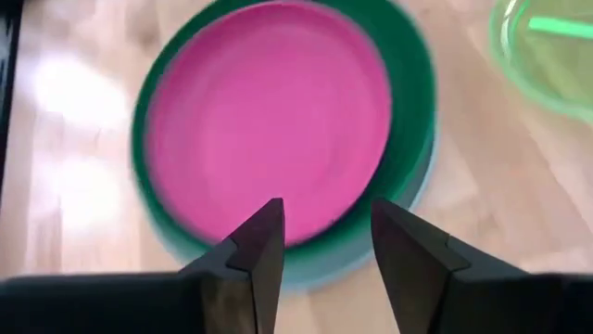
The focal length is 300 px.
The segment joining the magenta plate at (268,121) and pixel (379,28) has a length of 11.4 cm.
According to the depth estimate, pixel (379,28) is 23.4 cm from the camera.
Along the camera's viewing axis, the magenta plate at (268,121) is 24.6 cm out.
